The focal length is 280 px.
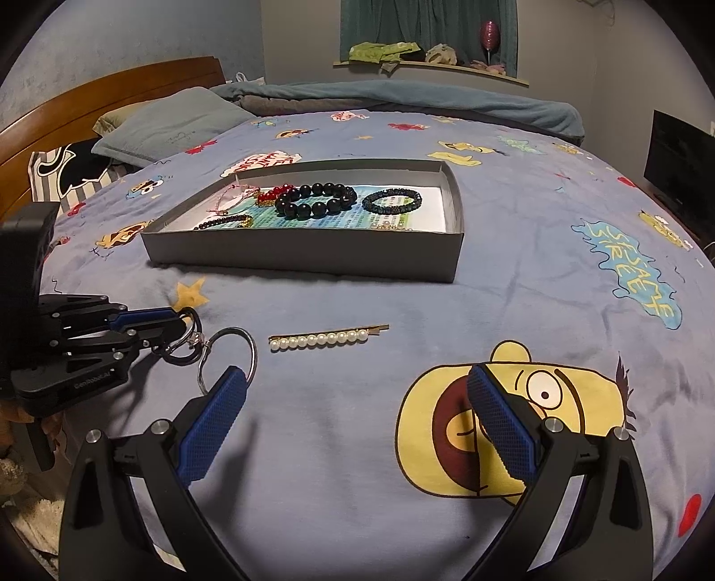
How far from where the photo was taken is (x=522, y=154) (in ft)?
1.593

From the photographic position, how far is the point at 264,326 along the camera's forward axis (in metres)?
0.164

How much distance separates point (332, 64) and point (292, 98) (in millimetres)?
1232

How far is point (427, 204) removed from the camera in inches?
10.50

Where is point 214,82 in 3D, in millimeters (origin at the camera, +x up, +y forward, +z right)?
(1403, 1244, -921)

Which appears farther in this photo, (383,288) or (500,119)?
(500,119)

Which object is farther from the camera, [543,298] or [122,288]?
[122,288]

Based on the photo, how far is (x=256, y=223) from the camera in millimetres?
269

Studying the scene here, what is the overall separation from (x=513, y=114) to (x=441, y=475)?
1271 mm

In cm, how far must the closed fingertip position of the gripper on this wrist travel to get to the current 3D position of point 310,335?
3.6

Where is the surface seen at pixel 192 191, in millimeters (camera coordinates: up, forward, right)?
(182, 405, -287)

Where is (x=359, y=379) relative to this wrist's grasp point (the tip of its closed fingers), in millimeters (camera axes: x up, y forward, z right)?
(-7, 4, 2)

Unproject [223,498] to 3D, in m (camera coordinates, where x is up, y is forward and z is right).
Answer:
(-0.100, 0.095, -0.063)

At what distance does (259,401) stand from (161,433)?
77 mm

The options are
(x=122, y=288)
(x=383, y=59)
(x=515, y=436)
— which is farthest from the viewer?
(x=383, y=59)

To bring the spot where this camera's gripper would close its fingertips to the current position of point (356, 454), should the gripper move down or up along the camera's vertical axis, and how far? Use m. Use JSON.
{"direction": "down", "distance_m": 0.036}

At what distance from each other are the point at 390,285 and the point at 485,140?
0.650m

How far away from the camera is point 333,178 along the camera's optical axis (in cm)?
32.9

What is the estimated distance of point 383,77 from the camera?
1.743m

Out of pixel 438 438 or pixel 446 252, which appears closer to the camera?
pixel 438 438

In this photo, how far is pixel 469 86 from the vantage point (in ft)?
5.298

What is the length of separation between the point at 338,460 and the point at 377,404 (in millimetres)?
33

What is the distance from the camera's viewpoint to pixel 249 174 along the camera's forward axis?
35.0cm

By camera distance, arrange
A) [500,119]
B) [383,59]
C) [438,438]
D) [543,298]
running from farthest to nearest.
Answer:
[383,59] > [500,119] > [543,298] > [438,438]

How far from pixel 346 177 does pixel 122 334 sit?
11.61 inches

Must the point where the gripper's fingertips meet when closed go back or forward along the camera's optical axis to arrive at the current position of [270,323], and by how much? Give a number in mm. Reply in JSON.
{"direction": "forward", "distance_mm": 36}

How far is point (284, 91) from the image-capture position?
104.1cm
